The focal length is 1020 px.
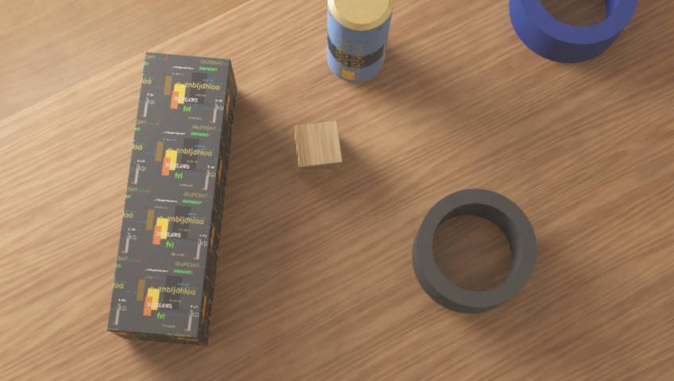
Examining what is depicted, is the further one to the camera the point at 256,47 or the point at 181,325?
the point at 256,47

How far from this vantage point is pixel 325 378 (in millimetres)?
878

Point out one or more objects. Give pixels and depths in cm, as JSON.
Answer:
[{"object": "box", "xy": [174, 201], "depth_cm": 83.6}, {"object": "block", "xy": [318, 149], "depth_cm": 88.6}, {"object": "can", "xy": [358, 37], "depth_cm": 82.9}]

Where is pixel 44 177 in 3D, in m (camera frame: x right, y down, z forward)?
(-0.262, -0.012, 0.915)

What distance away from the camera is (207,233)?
830 millimetres

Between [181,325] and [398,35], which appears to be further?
[398,35]

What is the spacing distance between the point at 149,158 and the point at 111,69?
13.9cm

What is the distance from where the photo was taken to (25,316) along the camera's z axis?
2.906 feet

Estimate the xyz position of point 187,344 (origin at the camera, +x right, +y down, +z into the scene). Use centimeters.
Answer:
(-12.9, 13.3, 87.8)

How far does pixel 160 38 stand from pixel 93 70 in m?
0.12

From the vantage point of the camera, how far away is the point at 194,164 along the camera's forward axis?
2.766 ft

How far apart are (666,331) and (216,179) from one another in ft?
1.36

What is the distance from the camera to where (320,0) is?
959mm

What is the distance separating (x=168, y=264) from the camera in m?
0.82

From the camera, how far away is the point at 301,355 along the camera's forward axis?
882mm

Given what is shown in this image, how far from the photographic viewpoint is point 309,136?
889 millimetres

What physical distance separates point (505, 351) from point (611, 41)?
29.7cm
